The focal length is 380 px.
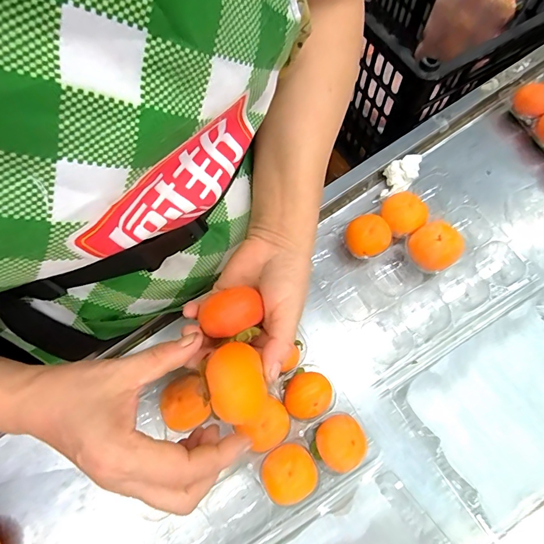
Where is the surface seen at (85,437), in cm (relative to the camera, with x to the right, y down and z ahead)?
(-10.2, 9.1, 21.2)

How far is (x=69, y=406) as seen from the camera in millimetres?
219

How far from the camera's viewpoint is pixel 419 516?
0.336m

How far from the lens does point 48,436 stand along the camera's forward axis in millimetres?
224

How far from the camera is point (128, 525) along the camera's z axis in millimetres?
357

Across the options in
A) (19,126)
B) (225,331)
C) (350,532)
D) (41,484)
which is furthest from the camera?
(41,484)

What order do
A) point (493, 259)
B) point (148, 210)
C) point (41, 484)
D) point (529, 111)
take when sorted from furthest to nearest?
1. point (529, 111)
2. point (493, 259)
3. point (41, 484)
4. point (148, 210)

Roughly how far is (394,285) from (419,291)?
28 millimetres

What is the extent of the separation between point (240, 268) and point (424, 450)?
0.263 metres

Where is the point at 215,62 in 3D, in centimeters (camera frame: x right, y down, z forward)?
(-2.6, -9.7, 17.7)

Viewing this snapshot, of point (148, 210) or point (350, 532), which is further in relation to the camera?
point (350, 532)

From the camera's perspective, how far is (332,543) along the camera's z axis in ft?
1.101

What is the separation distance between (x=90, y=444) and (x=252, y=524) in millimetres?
227

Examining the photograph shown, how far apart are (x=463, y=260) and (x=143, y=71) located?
0.402 m

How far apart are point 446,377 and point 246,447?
256mm

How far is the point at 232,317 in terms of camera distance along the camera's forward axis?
0.273 metres

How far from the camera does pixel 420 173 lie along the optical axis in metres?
0.497

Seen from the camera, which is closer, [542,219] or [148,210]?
[148,210]

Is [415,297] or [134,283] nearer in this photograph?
[134,283]

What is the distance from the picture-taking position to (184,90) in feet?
0.571

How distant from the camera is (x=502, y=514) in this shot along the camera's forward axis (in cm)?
36.0

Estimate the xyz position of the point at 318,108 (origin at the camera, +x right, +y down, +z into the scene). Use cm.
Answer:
(3.5, -12.3, 28.8)

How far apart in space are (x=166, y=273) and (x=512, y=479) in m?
0.382
